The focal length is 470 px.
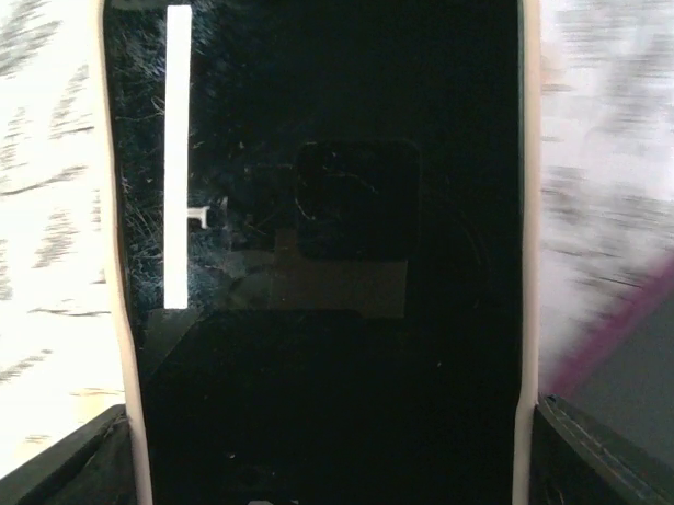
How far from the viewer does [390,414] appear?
0.09m

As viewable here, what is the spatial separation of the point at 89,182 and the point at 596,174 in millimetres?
138

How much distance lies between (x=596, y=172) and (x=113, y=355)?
0.14 metres

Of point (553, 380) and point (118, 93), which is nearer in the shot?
point (118, 93)

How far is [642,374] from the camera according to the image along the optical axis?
0.450ft

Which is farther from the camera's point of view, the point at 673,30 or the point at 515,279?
the point at 673,30

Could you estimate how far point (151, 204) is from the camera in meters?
0.08

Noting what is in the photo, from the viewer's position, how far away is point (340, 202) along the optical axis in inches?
3.23

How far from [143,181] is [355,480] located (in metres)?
0.07

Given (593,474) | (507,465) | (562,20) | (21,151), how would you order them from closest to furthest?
1. (593,474)
2. (507,465)
3. (21,151)
4. (562,20)

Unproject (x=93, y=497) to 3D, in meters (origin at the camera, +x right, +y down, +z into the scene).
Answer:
(-0.039, 0.039, 0.073)

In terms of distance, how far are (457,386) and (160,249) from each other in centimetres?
5.9

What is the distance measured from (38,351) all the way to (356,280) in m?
0.09

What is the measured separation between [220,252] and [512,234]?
0.05 meters

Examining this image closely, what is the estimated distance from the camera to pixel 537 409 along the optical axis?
8.7cm

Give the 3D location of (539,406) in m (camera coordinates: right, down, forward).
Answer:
(0.037, 0.029, 0.087)

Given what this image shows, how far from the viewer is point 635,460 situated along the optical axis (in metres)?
0.07

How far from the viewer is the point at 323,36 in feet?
0.26

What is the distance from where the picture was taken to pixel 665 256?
5.63 inches

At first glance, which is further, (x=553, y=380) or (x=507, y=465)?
(x=553, y=380)

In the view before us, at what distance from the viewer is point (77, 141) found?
0.11 m

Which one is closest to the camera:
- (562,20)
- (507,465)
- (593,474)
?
(593,474)

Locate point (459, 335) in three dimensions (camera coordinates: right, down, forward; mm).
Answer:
(22, 15, 86)
